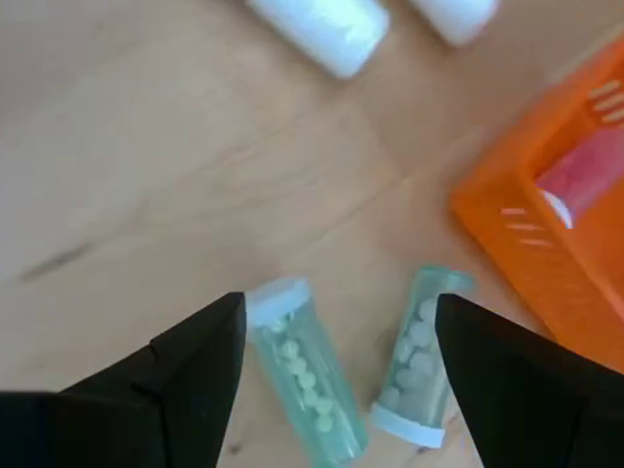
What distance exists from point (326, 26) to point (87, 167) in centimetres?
10.3

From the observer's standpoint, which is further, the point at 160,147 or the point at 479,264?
the point at 479,264

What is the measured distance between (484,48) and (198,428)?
22.6 centimetres

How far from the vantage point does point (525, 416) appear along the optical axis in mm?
72

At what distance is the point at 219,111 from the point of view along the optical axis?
16.7 cm

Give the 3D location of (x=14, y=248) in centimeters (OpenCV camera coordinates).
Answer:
(-10.2, 0.5, 14.0)

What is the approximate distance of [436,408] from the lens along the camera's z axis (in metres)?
0.173

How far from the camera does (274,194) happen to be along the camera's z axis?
0.580 ft

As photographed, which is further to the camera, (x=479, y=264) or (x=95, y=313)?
(x=479, y=264)

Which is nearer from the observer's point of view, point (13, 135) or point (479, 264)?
point (13, 135)

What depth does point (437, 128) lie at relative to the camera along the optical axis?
0.208 metres

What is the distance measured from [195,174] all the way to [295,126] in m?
0.047

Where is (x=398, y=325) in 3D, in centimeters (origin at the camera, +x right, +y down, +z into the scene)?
(4.1, 4.4, 20.1)

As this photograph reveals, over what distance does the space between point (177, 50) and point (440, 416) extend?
0.592 feet

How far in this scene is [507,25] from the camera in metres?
0.227

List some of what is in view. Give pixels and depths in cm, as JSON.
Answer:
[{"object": "red vial", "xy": [588, 178], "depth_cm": 21.3}]

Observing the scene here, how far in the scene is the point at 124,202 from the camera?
0.153 metres

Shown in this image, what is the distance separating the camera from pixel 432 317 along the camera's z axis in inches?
7.09
